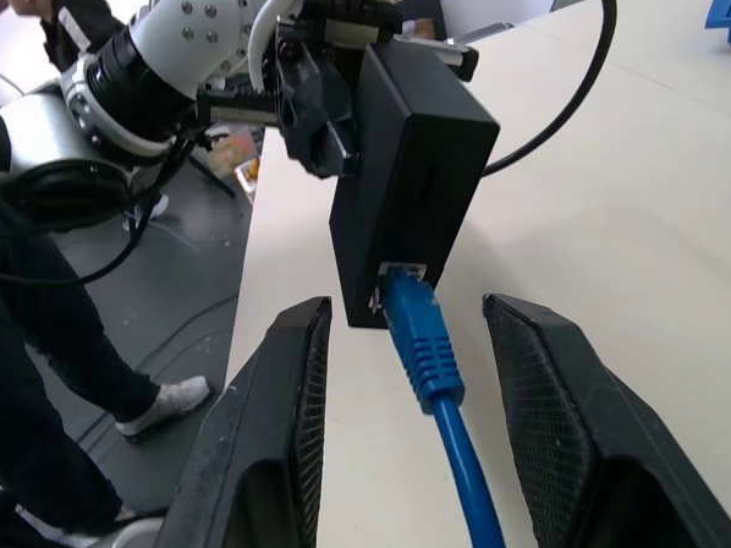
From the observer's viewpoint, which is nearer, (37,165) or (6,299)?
(37,165)

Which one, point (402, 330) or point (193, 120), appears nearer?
point (402, 330)

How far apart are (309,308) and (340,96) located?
7.1 cm

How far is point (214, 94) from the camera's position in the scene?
17.9 centimetres

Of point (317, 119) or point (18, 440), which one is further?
point (18, 440)

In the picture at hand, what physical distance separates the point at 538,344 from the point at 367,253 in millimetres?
57

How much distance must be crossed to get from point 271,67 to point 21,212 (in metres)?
0.173

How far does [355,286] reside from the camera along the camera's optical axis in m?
0.130

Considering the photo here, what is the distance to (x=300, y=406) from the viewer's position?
0.064 metres

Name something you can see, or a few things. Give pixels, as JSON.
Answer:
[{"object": "table", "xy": [610, 219]}, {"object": "blue Ethernet cable", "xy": [429, 366]}]

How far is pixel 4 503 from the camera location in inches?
18.86

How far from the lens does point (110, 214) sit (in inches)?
10.40

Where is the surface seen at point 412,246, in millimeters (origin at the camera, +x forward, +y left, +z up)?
(120, -12, 7)

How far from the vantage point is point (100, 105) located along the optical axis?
0.243 m

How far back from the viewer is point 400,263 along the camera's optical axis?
0.123 metres

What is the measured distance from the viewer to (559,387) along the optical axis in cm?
6.7

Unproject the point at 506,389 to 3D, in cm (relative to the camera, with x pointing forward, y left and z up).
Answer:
(8.7, -2.5, -2.1)

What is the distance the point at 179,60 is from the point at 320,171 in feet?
0.444
